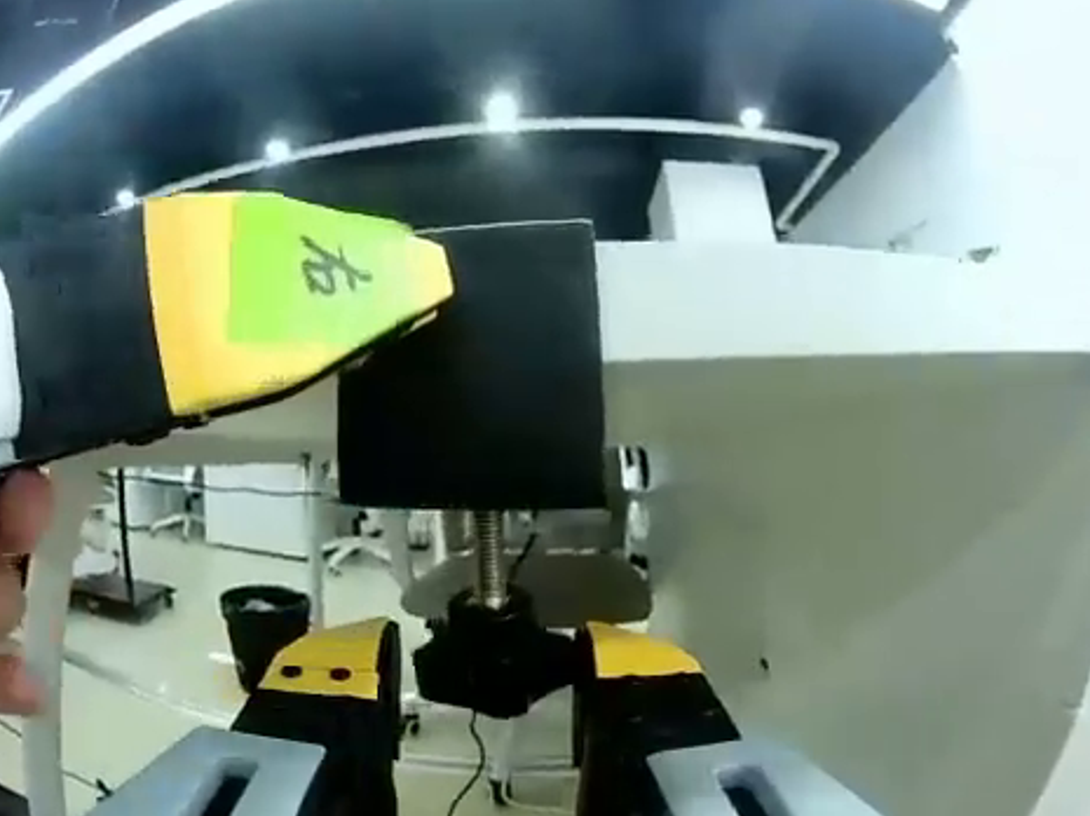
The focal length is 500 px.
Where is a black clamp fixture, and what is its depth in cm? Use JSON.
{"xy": [472, 399], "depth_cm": 8.8}
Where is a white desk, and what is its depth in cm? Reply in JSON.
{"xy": [826, 315], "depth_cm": 8.5}
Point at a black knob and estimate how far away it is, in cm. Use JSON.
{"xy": [486, 655], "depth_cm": 9.0}
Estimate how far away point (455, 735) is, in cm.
87.3
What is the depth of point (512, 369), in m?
0.088
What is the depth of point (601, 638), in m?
0.091
